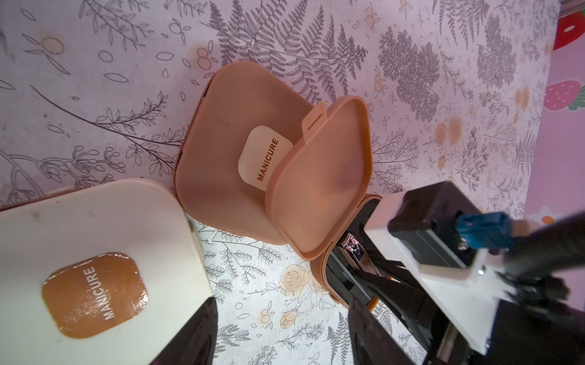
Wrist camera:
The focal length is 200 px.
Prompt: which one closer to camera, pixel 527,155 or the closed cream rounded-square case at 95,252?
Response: That would be the closed cream rounded-square case at 95,252.

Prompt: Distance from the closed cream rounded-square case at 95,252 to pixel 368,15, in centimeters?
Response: My estimate is 28.6 cm.

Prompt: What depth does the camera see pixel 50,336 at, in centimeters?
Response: It's 10.3 cm away.

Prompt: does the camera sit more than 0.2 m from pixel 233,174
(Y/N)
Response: N

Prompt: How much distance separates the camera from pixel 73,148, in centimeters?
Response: The camera is 11.7 cm from pixel 73,148.

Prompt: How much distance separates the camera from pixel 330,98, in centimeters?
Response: Depth: 19.5 cm.

